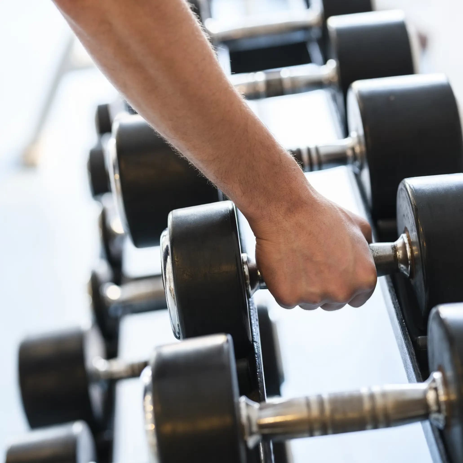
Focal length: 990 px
In this picture, how far from the camera is the shiny metal shaft at pixel column 345, row 410? Give it in cm. No need to be exact.
Answer: 66
In this picture, how far from the camera is the rubber coated weight at pixel column 207, row 274? Give it in cm. No need to be exact.
Answer: 74
In this picture, how far from the camera is pixel column 209, row 303? Give it in cm. No need to be exact.
Answer: 74
In this picture, how far from the camera is the black dumbbell at pixel column 346, row 59? Give it in cm. No need to be exact.
Answer: 104
In this picture, how far from the camera is pixel column 220, row 161? Give it in cm. No need to be exact.
Answer: 77
In this picture, how far from the camera is pixel column 324, row 178? Give it in cm. No need to be exact.
Answer: 107
